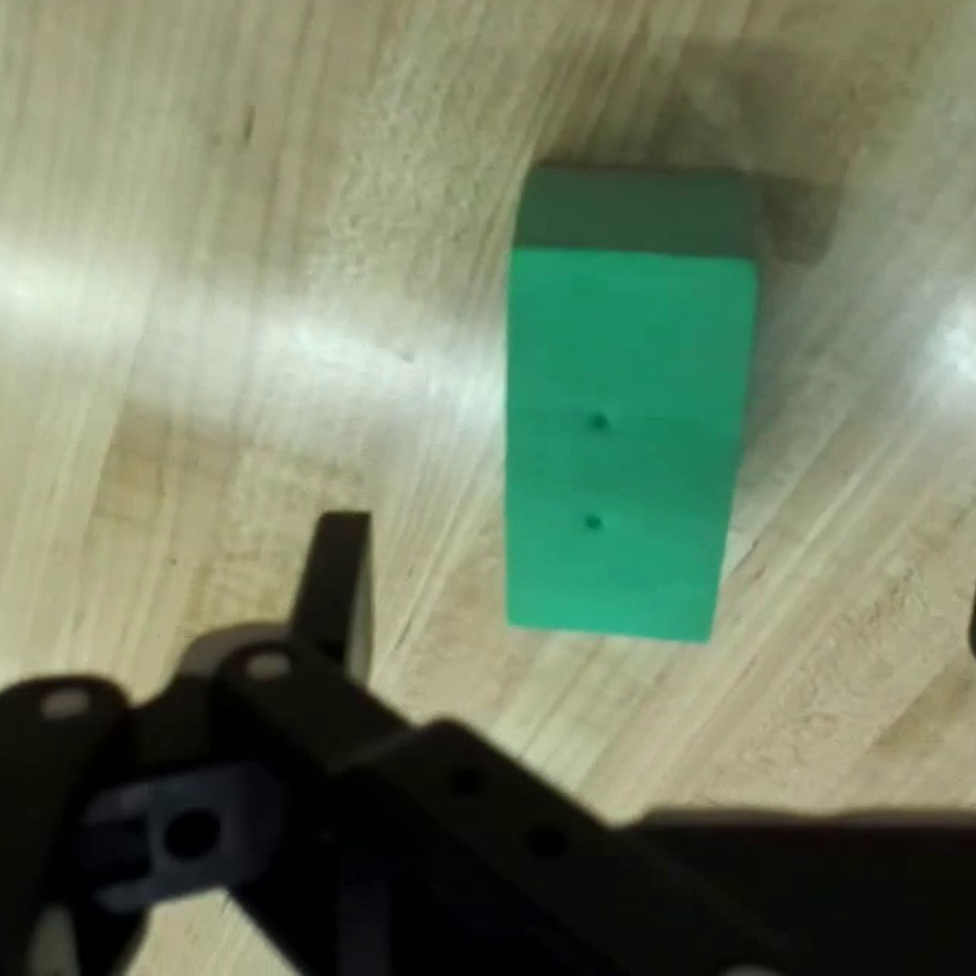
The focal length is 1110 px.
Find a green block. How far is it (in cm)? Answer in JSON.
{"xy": [632, 271], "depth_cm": 16.5}
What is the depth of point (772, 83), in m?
0.184
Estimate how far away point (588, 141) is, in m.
0.193
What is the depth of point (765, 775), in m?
0.275
